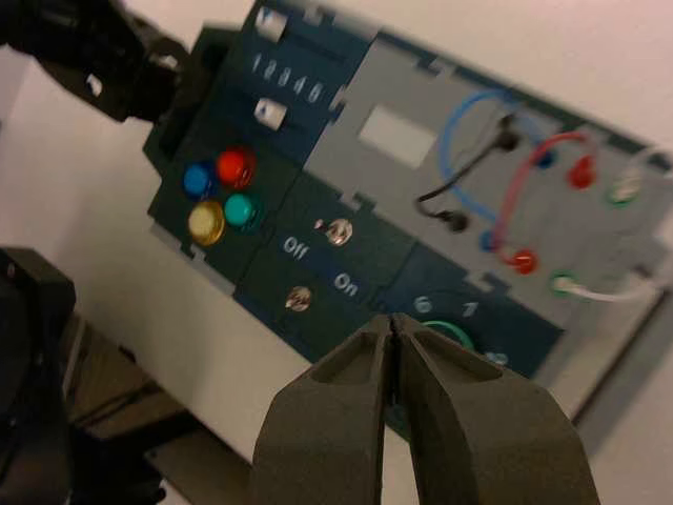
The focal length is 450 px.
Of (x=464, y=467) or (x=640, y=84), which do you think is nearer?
(x=464, y=467)

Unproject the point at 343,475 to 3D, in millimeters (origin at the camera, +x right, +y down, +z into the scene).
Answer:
(1, 35, 69)

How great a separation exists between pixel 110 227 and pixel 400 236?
369 millimetres

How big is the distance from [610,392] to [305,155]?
26.5 centimetres

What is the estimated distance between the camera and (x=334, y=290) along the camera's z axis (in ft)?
0.975

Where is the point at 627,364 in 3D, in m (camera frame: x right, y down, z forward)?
(0.194, 0.075, 0.285)

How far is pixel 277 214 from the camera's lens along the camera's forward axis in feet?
1.056

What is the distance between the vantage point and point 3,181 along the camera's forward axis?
598 mm

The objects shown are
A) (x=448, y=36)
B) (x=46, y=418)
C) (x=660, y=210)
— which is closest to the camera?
(x=660, y=210)

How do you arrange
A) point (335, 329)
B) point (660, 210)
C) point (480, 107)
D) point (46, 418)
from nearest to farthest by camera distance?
point (660, 210), point (480, 107), point (335, 329), point (46, 418)

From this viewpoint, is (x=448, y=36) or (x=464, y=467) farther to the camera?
(x=448, y=36)

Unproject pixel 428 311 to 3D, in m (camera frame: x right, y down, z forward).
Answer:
(0.056, 0.036, 0.270)

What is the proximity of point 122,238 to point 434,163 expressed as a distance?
373 mm

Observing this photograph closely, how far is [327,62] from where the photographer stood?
31.2cm

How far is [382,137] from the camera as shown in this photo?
0.955 feet

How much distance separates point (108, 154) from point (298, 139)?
11.96 inches

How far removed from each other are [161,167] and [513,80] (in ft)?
0.942

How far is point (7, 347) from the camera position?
0.383 metres

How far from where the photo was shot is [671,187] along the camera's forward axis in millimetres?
222

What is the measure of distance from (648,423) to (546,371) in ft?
0.376

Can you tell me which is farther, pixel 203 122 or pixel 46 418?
pixel 46 418

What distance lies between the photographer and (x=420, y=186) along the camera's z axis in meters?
0.278

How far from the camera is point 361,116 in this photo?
29.9cm
